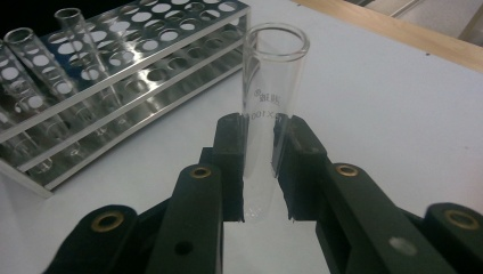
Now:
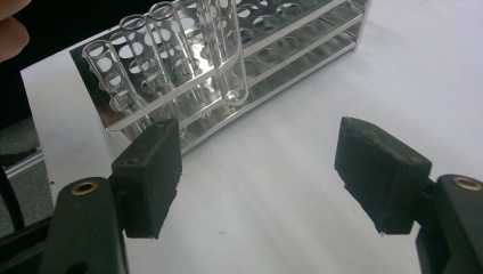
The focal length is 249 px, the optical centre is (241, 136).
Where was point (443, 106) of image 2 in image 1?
[313, 111]
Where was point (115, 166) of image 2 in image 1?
on the gripper
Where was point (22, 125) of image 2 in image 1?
out of view
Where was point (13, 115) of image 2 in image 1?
out of view
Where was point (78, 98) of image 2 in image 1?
out of view
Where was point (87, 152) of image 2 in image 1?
out of view
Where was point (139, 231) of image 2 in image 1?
on the gripper
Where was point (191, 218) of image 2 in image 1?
hidden
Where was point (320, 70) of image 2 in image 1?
[217, 85]
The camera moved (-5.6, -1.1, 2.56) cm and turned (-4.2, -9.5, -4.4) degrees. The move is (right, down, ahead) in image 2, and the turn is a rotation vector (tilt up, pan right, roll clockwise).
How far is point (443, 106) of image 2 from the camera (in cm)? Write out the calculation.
Match in image 1: (313, 111)
Lens distortion: small
Corrected for the turn = (313, 111) rotated by (4.2, 9.5, 4.4) degrees = (364, 98)
Shift in x = 364 - 443 = -79 px
Pixels from centre = 364 - 241 = 123 px
Depth = (focal length * move right - pixels from centre * move ahead) / shift = (249 * (-5.6) - 123 * 2.56) / (-79) = (-1394.4 - 314.88) / (-79) = -1709.28 / (-79) = 21.6 cm
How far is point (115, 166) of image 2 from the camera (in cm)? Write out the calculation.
Match in image 1: it moves with the camera, so can't triangulate
Estimated depth ≈ 7.0 cm
